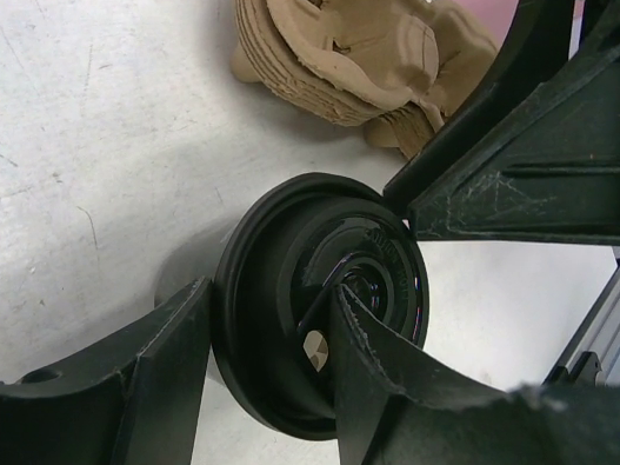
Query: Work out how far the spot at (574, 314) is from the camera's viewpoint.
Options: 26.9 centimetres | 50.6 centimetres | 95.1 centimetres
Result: 50.6 centimetres
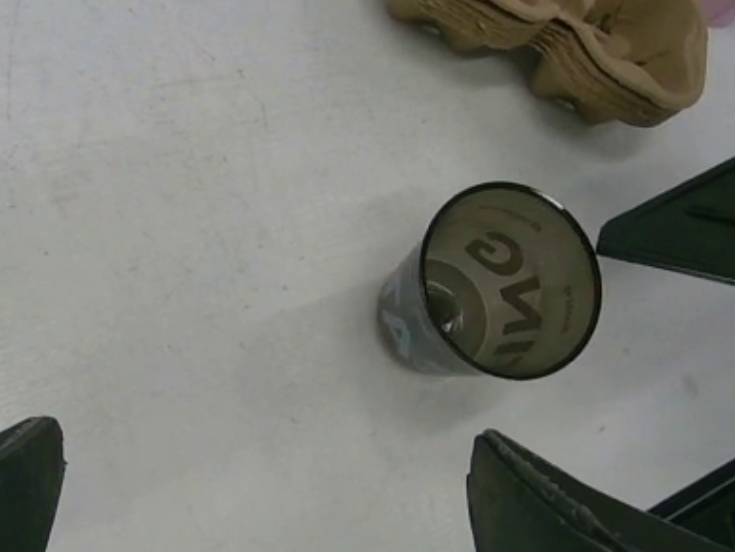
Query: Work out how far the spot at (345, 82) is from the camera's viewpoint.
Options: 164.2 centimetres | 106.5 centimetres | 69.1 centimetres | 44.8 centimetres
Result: 44.8 centimetres
